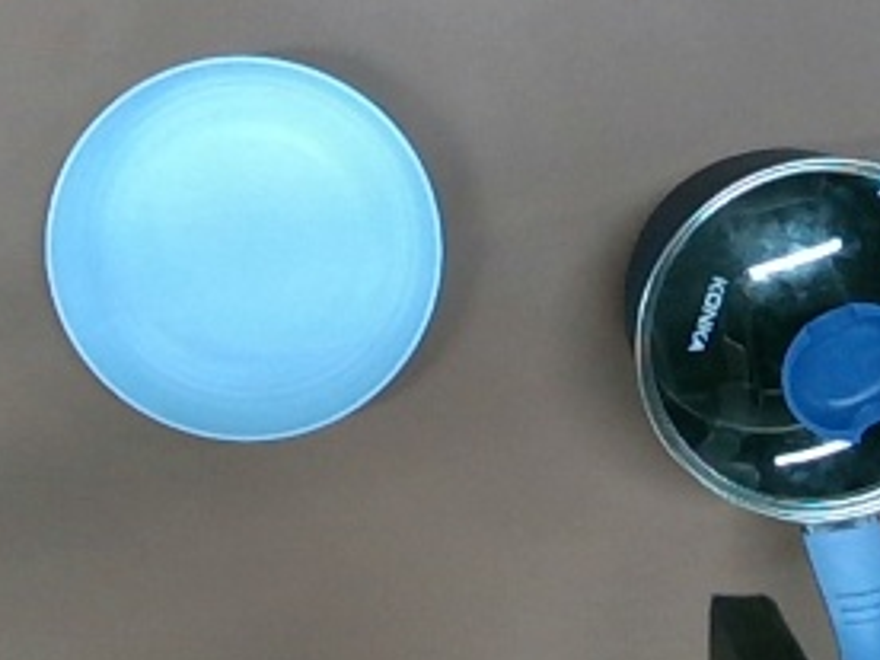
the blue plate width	7.8 in
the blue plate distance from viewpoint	25.2 in
